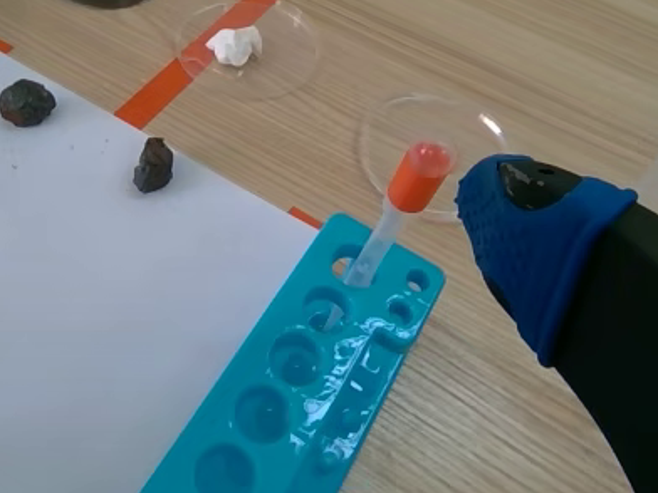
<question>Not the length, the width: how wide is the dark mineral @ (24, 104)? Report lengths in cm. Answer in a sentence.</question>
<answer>A gripper closing on the dark mineral @ (24, 104) needs an opening of about 2.6 centimetres.</answer>
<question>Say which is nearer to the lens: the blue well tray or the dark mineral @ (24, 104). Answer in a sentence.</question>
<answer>Between the blue well tray and the dark mineral @ (24, 104), the one that comes first in depth is the blue well tray.</answer>
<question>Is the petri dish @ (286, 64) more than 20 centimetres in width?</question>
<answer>No</answer>
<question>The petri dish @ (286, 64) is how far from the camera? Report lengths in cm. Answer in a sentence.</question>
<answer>Judging by eye, the petri dish @ (286, 64) is 41.5 centimetres from the camera.</answer>
